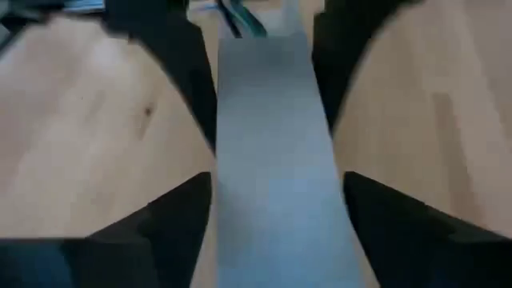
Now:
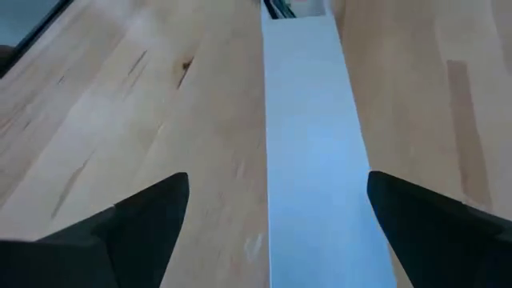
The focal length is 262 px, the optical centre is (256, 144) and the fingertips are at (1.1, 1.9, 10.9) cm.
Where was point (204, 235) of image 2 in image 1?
out of view
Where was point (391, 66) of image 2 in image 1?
[374, 100]
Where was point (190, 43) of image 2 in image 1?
[151, 91]
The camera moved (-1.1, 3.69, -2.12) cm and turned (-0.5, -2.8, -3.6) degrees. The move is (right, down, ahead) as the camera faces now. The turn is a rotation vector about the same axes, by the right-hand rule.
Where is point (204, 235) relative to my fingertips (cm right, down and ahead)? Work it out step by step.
Same point in image 1: out of view, so can't triangulate
Depth ≈ 16.8 cm
Right of the camera = (x − centre x) × depth / focal length = (204 − 256) × 16.8 / 262 = -3.3 cm
Down from the camera = (y − centre y) × depth / focal length = (235 − 144) × 16.8 / 262 = 5.8 cm
From the fingertips = (right, down, depth) − fingertips = (-3.3, 5.8, 16.8) − (1.1, 1.9, 10.9) = (-4.4, 3.9, 5.9) cm
Between the fingers? no
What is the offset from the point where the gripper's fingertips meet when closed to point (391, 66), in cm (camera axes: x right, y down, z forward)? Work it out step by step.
Same point in image 1: (374, 100)
Lens distortion: small
Corrected for the turn = (374, 100) rotated by (0.5, 2.8, 3.6) degrees = (393, 105)
Parallax in y = 105 − 66 = 39 px
Pixels from centre = 105 − 144 = -39 px
Depth = (focal length × move down − pixels from centre × move ahead) / parallax = (262 × 3.69 − (-39) × (-2.12)) / 39 = (966.78 − 82.68) / 39 = 884.1 / 39 = 22.7 cm
Right of the camera ≈ 11.8 cm
Down from the camera ≈ -6.9 cm
From the fingertips = (right, down, depth) − fingertips = (11.8, -6.9, 22.7) − (1.1, 1.9, 10.9) = (10.7, -8.8, 11.8) cm
Between the fingers? no
